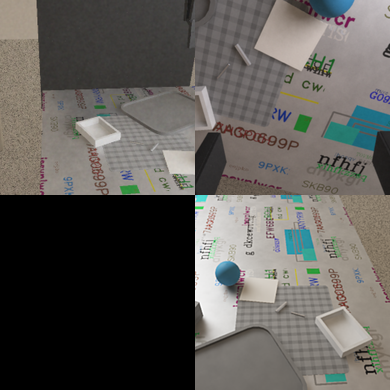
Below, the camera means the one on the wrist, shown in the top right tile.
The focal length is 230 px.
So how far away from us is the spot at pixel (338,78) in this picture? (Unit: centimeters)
41.6cm
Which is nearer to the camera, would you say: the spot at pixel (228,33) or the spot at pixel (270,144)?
the spot at pixel (228,33)
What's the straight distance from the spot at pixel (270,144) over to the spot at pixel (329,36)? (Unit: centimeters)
24.9cm
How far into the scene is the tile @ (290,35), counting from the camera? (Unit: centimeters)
37.5cm
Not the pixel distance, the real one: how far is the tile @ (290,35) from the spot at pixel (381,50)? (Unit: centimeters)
15.9cm
